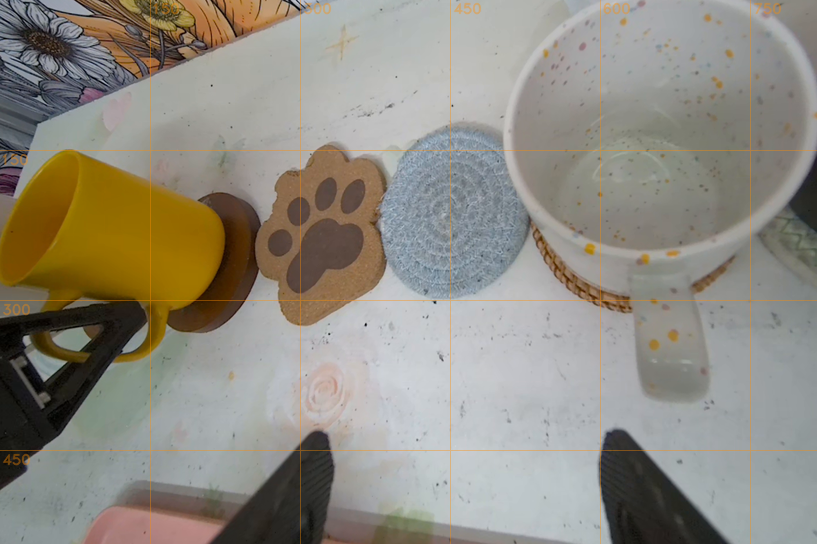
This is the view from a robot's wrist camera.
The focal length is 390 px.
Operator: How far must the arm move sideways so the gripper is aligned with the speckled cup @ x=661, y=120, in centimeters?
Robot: Right: 9.8 cm
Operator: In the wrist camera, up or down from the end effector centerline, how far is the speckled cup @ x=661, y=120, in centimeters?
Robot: Up: 4.7 cm
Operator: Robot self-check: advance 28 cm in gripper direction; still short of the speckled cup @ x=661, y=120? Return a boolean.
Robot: False
